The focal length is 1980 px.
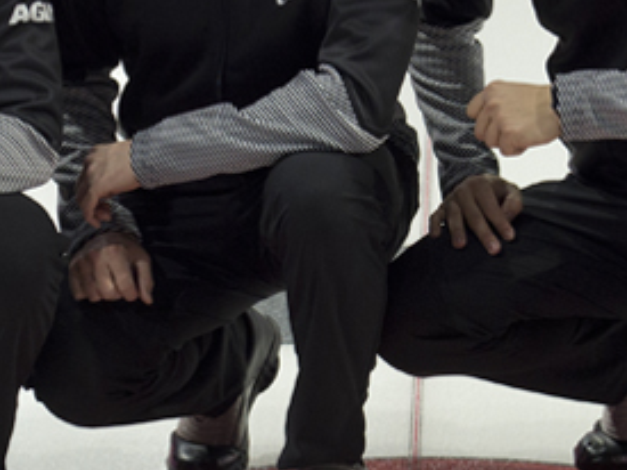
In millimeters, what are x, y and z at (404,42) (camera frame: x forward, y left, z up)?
(2523, -117, 247)

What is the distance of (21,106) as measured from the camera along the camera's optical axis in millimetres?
2446

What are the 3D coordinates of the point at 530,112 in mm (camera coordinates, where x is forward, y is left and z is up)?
(2496, -275, 154)

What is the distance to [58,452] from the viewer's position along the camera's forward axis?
2.84 metres

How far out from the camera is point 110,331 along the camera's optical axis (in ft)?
8.30

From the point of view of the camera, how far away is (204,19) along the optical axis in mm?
2609

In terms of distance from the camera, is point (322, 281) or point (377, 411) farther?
point (377, 411)

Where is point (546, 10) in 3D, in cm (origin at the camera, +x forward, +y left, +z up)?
(271, -32, 31)

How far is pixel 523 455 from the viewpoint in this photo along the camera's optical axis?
2793 millimetres

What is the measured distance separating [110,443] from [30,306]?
55 centimetres

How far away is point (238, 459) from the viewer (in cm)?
275

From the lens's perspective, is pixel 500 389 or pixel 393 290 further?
pixel 500 389

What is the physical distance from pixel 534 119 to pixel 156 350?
57cm

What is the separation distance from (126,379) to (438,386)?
2.19 feet

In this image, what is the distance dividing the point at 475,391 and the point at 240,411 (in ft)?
1.45

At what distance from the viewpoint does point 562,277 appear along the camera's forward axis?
2571mm

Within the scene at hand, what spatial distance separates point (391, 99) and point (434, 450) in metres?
0.57

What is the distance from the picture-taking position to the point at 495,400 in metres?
3.00

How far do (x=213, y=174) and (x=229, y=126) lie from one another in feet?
0.29

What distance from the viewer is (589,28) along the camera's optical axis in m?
2.66

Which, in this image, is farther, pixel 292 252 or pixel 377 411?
pixel 377 411
